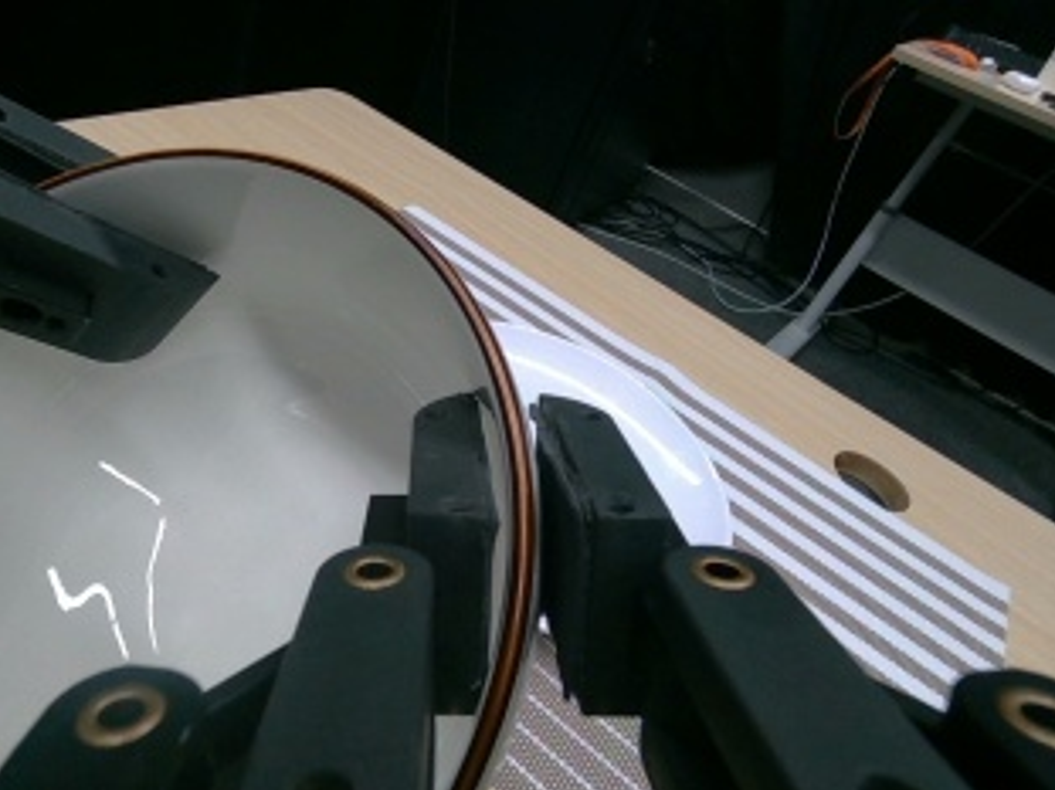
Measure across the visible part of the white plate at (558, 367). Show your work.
True size ≈ 16.6 cm
Edges: (498, 322), (730, 515)
Size in pixels = √((730 - 498)² + (515 - 322)²) = 302 px
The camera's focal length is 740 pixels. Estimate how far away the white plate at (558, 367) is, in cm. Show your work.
Depth = focal length × true size / size in pixels = 740 × 16.6 / 302 = 40.7 cm
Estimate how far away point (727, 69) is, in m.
2.072
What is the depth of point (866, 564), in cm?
39.5
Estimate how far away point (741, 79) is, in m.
2.063
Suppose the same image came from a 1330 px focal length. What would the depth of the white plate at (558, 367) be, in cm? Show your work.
Depth = focal length × true size / size in pixels = 1330 × 16.6 / 302 = 73.1 cm
